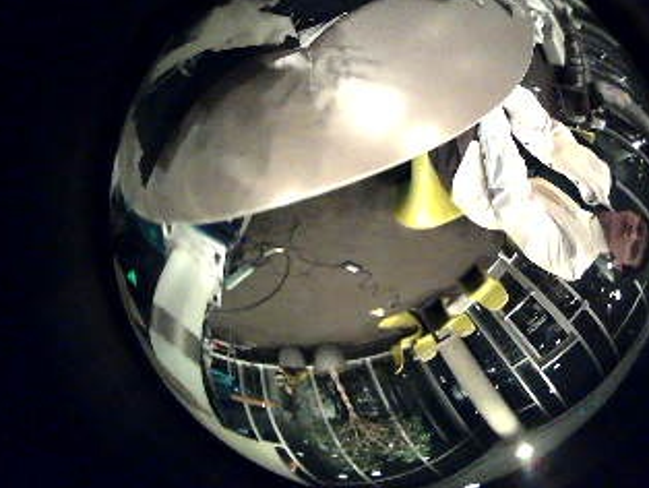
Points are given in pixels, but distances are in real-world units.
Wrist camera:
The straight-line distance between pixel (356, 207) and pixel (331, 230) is 23.1 centimetres.
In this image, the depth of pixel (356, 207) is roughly 95.6 centimetres.
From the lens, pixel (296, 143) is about 10.6 centimetres away.
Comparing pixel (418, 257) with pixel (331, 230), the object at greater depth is pixel (418, 257).
